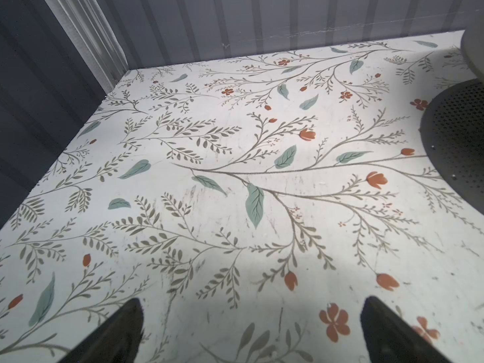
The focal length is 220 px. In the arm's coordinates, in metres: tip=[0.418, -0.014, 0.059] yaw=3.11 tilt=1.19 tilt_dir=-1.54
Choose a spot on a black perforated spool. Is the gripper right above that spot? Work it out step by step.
Black perforated spool: at (478, 134)
Going straight down, the gripper lands at: (262, 333)
Error right in the image ≈ 0.189 m
Error up in the image ≈ 0.126 m
Image right, in the arm's axes = (cos(yaw), sin(yaw)) = (cos(3.11), sin(3.11)) = (-1.000, 0.032)
Image up, in the arm's axes = (-sin(yaw), cos(yaw)) = (-0.032, -1.000)
Move = error right · image right + error up · image up = 0.189 · (-1.000, 0.032) + 0.126 · (-0.032, -1.000) = (-0.193, -0.120) m
Target = tip + move = (0.418, -0.014) + (-0.193, -0.120) = (0.225, -0.134) m
Distance to move = √((-0.193)² + (-0.120)²) = 0.227 m
Lined up (within 0.02 m)? 0.227 ≥ 0.02, so no
